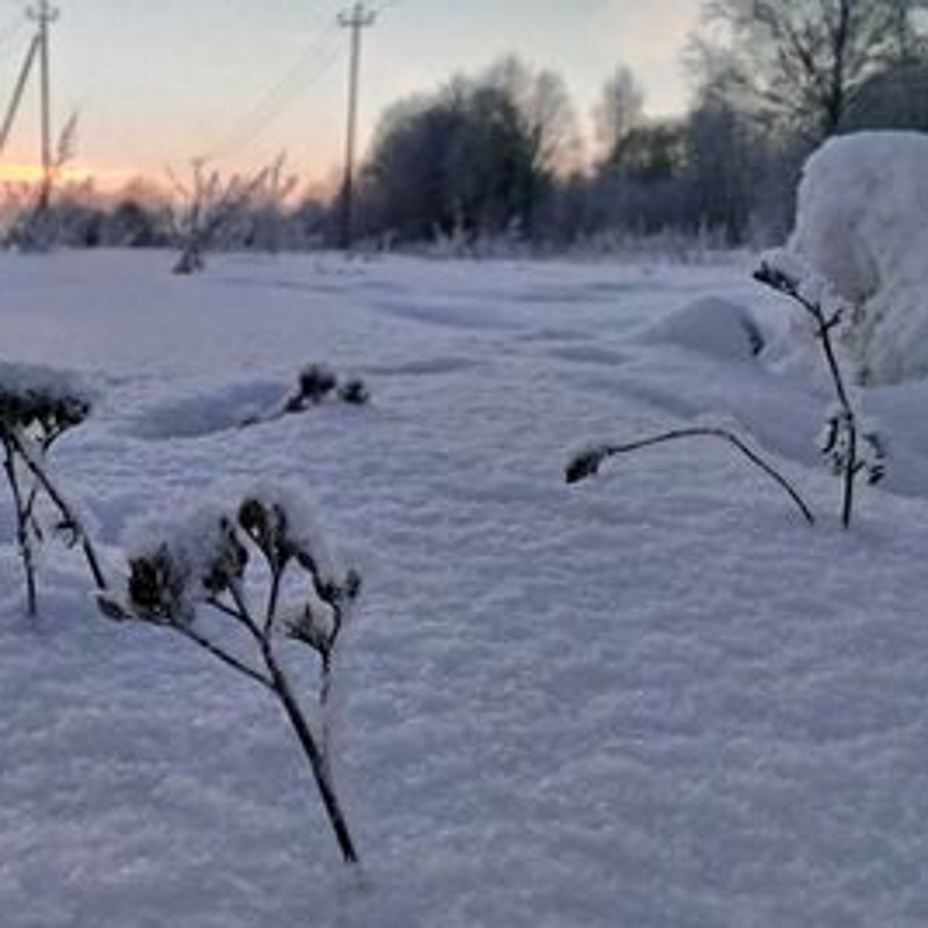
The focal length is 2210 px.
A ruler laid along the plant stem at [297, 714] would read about 6.8 in.
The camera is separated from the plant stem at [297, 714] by 45.5 in.
